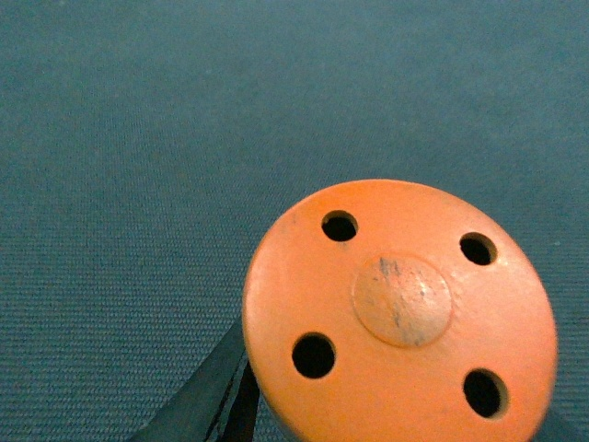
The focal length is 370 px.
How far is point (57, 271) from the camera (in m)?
0.171
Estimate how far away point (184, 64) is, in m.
0.296
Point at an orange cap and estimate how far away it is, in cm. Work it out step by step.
Position in the image: (400, 314)
Edges: (243, 310), (550, 310)
Size in the image = 550 - 243 = 307 px
True size ≈ 5.4 cm
Depth = focal length · true size / size in the image = 370 · 5.4 / 307 = 6.5 cm
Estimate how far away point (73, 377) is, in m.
0.142
